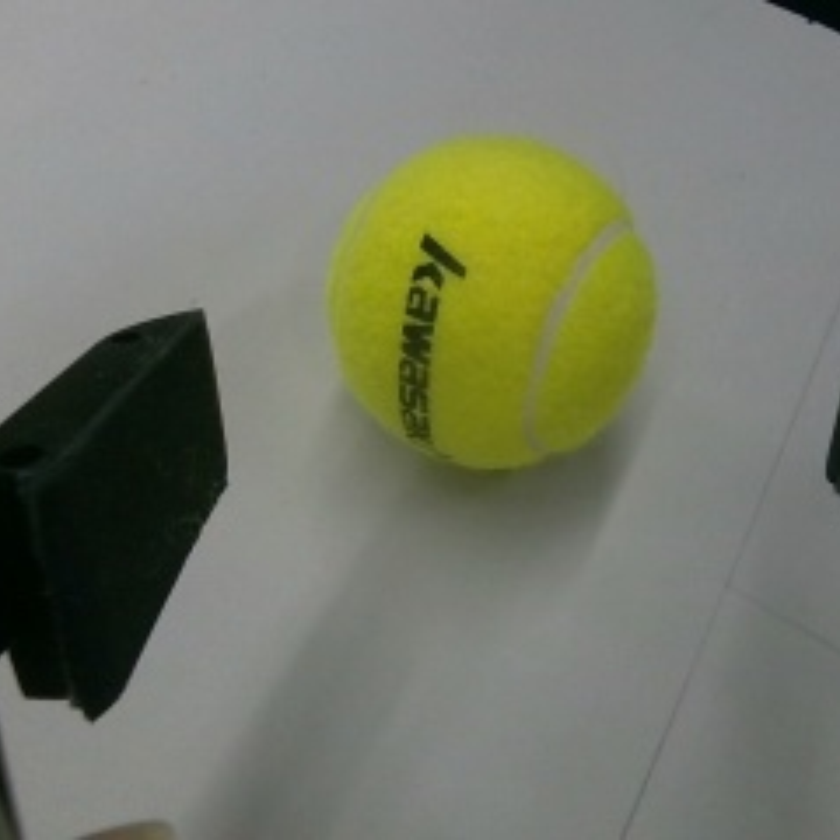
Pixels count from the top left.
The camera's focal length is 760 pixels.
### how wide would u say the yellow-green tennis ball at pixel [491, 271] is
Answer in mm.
Roughly 61 mm.

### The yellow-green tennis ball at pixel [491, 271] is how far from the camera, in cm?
Roughly 12.7 cm.

